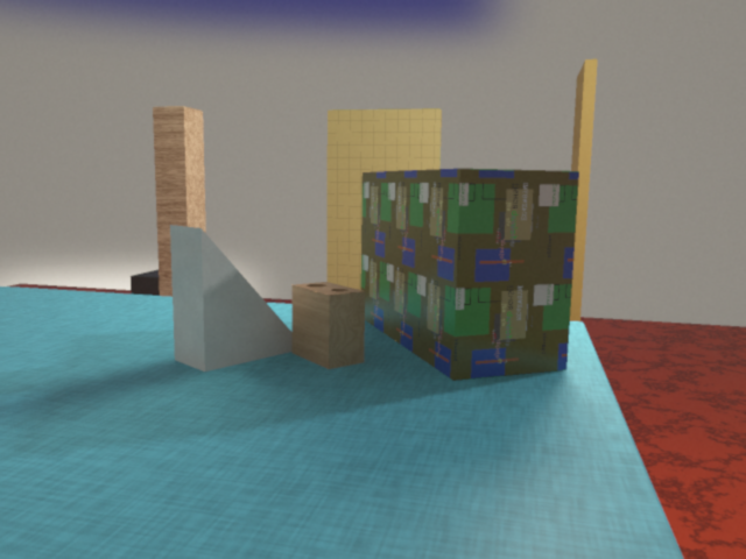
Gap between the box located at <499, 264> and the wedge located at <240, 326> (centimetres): 9.0 cm
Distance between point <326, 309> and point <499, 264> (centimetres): 14.5 cm
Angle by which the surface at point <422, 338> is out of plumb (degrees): 0 deg
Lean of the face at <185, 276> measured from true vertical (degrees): 0 deg
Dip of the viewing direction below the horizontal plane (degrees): 9 deg
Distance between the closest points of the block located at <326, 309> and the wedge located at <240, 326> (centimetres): 0.4 cm
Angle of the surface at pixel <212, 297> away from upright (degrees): 0 deg
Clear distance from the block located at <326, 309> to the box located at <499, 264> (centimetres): 5.2 cm
